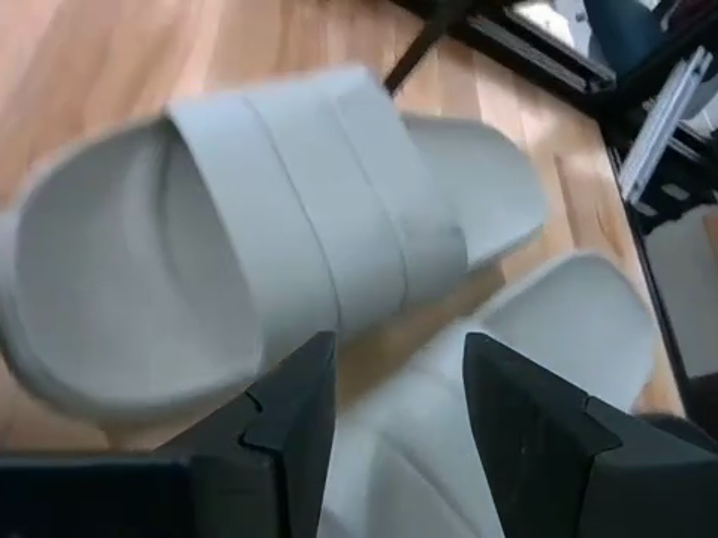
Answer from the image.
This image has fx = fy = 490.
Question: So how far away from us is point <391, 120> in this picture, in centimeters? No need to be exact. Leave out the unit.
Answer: 16

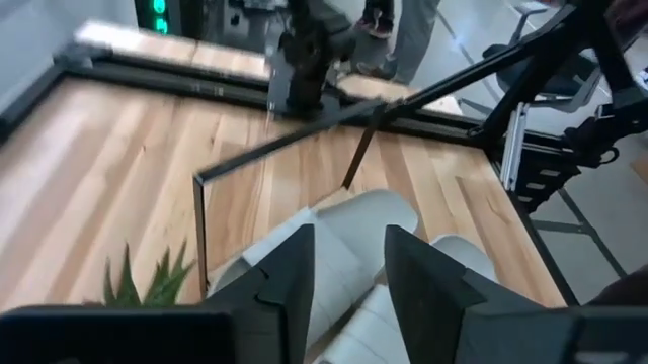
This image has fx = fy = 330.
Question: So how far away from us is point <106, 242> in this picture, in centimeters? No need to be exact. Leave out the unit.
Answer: 34

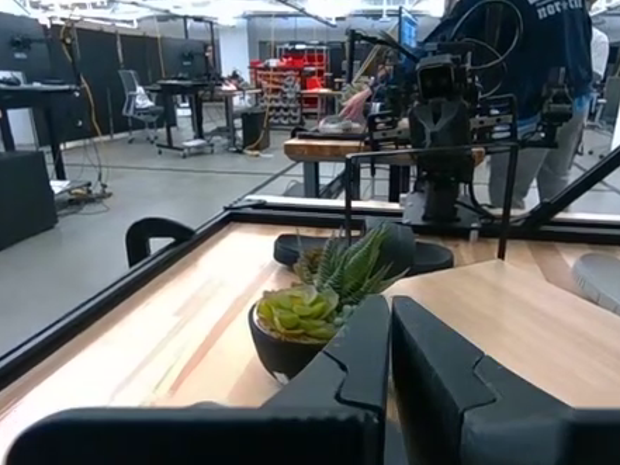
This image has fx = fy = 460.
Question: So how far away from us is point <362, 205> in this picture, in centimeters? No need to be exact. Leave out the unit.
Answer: 86

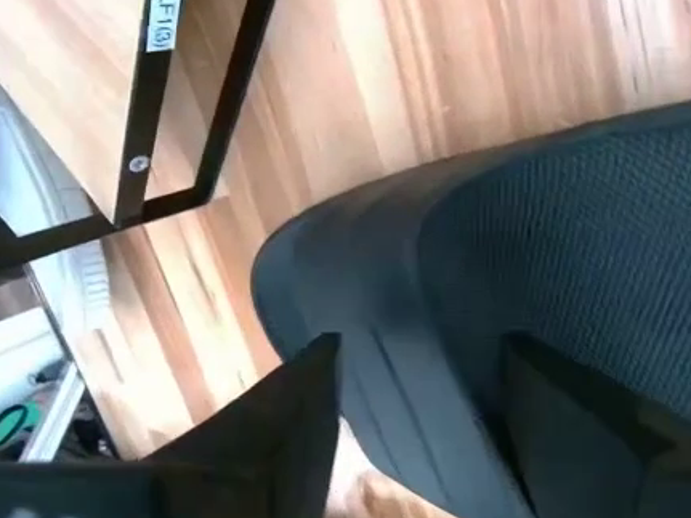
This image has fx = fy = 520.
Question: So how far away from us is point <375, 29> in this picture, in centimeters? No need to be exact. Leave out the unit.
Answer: 16

